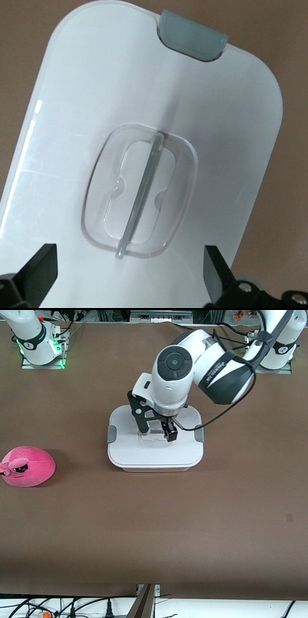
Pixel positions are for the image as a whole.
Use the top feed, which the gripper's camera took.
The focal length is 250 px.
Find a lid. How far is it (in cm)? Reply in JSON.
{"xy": [67, 115], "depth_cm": 22.6}
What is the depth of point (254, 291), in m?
0.102
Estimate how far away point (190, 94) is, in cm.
24.1
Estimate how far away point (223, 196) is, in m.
0.258
